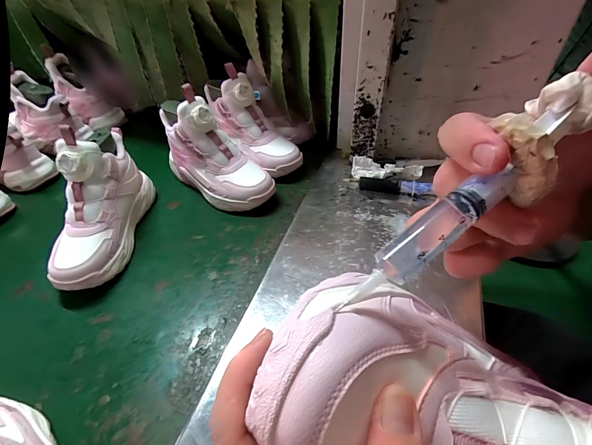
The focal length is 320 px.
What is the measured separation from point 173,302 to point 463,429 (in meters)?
0.343

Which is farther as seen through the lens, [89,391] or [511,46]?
[511,46]

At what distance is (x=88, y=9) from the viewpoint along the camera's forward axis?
0.573 metres

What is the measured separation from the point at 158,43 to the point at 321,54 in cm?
29.8

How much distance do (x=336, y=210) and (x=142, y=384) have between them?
31.0cm

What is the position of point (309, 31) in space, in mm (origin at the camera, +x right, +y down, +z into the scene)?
(20, -281, 463)

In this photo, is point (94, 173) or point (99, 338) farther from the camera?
point (94, 173)

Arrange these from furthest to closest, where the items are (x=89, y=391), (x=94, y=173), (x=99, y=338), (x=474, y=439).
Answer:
1. (x=94, y=173)
2. (x=99, y=338)
3. (x=89, y=391)
4. (x=474, y=439)

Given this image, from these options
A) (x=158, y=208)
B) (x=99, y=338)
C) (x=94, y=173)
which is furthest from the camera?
(x=158, y=208)

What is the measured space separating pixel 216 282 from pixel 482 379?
326mm

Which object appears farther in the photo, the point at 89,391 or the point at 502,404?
the point at 89,391

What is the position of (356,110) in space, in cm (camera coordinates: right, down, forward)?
(9.1, -16.8, 47.1)

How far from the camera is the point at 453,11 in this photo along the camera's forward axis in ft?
1.270

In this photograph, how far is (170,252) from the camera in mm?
453

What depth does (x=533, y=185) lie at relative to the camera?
0.125 meters

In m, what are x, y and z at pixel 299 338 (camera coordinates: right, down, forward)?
(0.001, 0.043, 0.117)

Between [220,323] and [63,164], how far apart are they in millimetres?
271

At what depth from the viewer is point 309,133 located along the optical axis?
60.3cm

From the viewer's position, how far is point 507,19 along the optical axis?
390 mm

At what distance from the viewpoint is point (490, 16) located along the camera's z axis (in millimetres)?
390

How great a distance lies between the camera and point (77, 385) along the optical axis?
32.4 cm

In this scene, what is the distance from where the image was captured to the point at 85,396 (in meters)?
0.315

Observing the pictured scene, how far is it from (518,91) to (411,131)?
144mm
